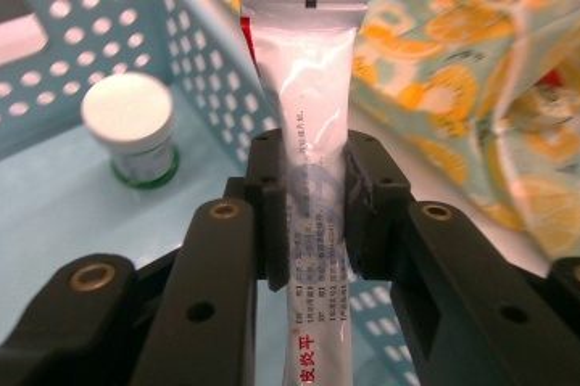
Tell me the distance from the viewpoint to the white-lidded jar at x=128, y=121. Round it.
approximately 0.16 m

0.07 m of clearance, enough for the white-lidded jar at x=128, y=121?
yes

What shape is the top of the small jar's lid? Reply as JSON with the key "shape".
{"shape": "round"}

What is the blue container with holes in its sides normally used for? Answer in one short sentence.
It is normally used for holding and storing small items.

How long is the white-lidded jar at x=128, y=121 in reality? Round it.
approximately 0.06 m

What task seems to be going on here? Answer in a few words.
Gripping a slim printed packet

